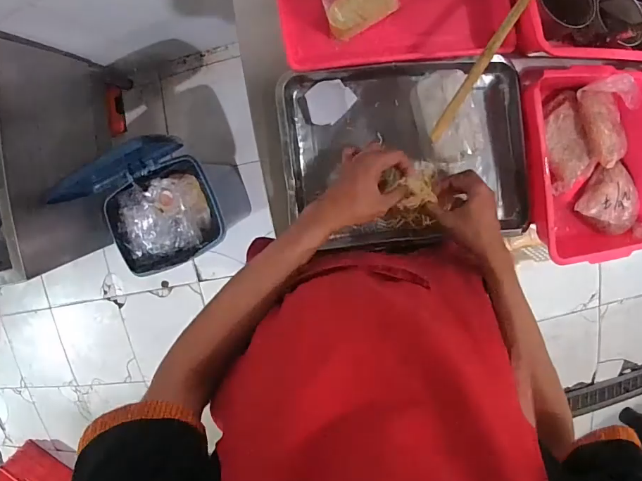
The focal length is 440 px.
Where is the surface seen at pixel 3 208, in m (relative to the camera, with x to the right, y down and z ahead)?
(-0.725, -0.080, 0.789)

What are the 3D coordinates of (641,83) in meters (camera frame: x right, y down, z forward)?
(0.510, -0.262, 0.523)

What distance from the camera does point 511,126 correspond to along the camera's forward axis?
631mm

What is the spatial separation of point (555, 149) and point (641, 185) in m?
0.176

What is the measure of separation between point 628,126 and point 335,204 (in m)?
0.523

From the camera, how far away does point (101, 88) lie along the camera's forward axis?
4.183 feet

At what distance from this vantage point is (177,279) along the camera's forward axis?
1633 mm

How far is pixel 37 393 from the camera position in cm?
178.7

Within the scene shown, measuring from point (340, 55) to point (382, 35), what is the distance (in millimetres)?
78

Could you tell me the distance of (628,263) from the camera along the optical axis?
4.901 feet

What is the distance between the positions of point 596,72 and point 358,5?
383mm

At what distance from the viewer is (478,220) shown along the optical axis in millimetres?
530

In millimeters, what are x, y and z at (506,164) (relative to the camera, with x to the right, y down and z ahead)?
(297, -126, 650)

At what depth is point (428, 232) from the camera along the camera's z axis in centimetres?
69.2

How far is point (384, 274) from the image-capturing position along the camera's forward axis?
18.48 inches

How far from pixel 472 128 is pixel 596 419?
1885mm

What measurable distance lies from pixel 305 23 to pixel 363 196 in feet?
1.016

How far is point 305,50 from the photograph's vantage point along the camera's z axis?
0.638 metres
